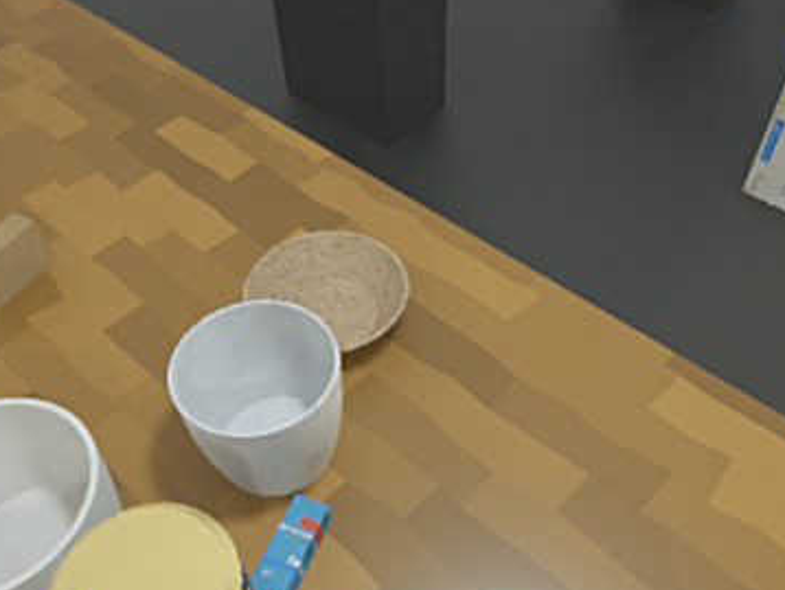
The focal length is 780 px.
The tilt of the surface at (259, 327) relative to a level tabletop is 87 degrees.
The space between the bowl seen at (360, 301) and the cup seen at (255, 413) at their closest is 9 millimetres.
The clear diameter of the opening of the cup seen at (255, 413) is 80 millimetres.
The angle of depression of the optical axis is 47 degrees.
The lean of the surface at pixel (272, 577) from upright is 90 degrees.
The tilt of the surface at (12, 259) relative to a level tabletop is 90 degrees.
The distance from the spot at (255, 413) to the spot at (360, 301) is 102 millimetres.
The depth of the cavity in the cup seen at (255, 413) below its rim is 72 millimetres.
